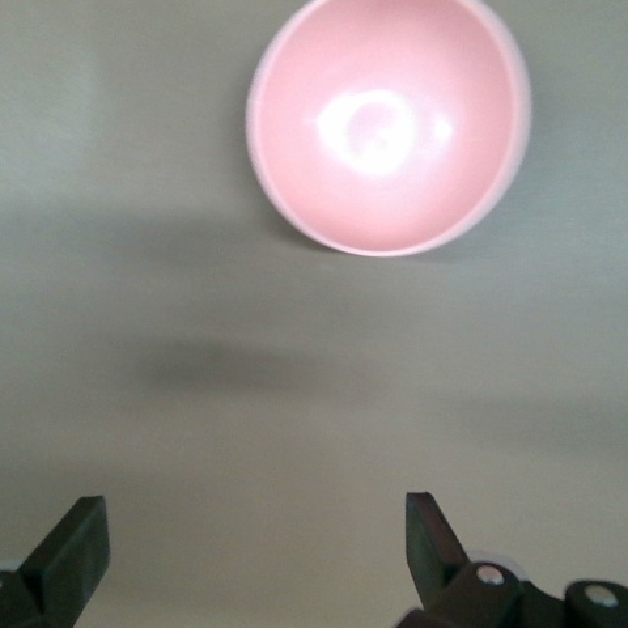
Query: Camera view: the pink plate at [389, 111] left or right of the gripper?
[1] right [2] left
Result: [1]
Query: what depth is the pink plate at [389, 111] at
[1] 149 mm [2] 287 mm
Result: [2]
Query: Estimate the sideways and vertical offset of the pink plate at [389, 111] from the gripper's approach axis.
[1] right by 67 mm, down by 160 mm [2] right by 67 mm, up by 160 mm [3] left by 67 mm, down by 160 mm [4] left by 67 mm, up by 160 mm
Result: [2]
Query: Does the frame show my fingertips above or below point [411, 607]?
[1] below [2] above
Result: [2]
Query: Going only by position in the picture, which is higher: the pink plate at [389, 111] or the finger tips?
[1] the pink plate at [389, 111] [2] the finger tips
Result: [1]
